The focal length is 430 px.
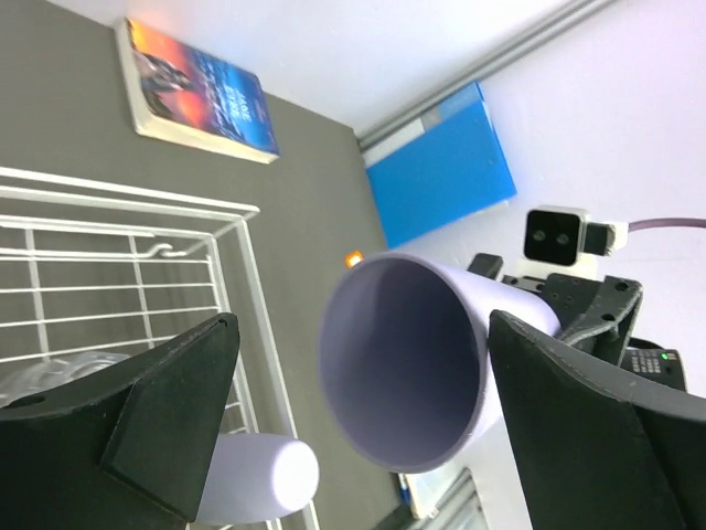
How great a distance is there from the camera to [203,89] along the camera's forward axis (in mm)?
579

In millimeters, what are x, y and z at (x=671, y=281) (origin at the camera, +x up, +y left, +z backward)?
(-24, -489, -666)

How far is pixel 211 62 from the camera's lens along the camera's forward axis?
61.0 centimetres

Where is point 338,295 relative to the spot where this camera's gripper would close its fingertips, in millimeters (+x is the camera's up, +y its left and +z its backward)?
(6, 10, -48)

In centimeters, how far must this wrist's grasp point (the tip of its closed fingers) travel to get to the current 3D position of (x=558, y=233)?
23.9

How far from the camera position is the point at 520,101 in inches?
31.13

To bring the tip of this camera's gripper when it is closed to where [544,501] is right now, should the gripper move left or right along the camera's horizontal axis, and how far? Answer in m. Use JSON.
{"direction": "right", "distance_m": 0.044}

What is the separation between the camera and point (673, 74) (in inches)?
25.91

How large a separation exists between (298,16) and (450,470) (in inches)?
31.57

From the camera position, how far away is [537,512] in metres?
0.107

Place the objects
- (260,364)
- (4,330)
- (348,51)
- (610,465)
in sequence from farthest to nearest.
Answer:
(348,51)
(260,364)
(4,330)
(610,465)

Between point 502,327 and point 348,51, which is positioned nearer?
point 502,327

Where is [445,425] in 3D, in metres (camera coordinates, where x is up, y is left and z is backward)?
(-0.072, -0.039, -0.193)

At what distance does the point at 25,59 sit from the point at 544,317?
1.763 feet

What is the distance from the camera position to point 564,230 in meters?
0.325

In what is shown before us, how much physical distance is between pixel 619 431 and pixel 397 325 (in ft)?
0.502

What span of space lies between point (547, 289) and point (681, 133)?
1.788ft

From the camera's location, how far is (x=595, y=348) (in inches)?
10.49

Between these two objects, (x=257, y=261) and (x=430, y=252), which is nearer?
(x=257, y=261)

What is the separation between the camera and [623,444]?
7.1cm

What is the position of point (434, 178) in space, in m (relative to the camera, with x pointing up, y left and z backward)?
(0.174, -0.150, -0.857)

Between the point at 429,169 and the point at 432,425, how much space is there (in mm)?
729

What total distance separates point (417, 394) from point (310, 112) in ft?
2.345

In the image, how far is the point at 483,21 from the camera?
0.707 metres

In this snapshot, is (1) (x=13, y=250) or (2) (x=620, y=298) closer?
(2) (x=620, y=298)

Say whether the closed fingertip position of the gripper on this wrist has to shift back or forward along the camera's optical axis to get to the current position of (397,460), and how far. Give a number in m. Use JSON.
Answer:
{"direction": "forward", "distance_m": 0.023}

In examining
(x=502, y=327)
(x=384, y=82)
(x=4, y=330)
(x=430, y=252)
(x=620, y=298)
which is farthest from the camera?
(x=430, y=252)
